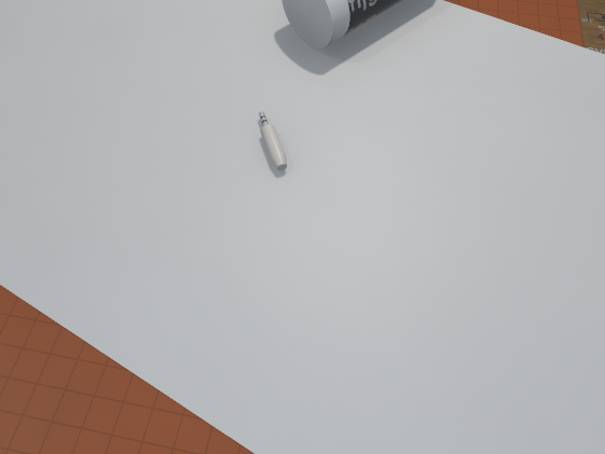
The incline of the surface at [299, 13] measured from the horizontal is 90 deg.
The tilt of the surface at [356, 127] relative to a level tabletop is 0 deg.
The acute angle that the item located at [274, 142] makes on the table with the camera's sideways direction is 72 deg.
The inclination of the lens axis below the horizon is 60 deg.
